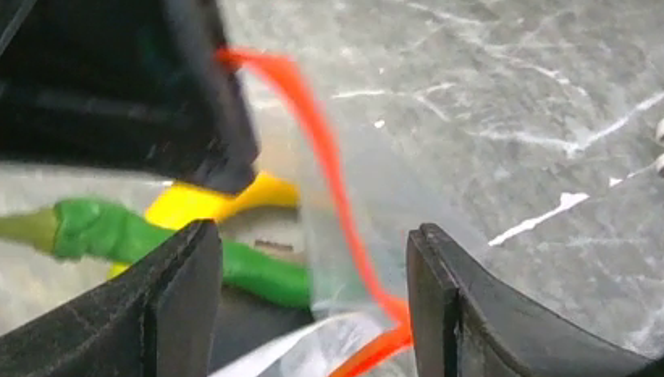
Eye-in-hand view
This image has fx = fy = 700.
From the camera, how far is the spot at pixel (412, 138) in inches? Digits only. 18.0
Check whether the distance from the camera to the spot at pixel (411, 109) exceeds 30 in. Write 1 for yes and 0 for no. 0
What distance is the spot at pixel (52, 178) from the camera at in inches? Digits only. 16.2
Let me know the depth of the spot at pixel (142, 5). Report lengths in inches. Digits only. 5.2
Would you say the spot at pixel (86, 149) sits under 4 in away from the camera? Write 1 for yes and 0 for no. 0
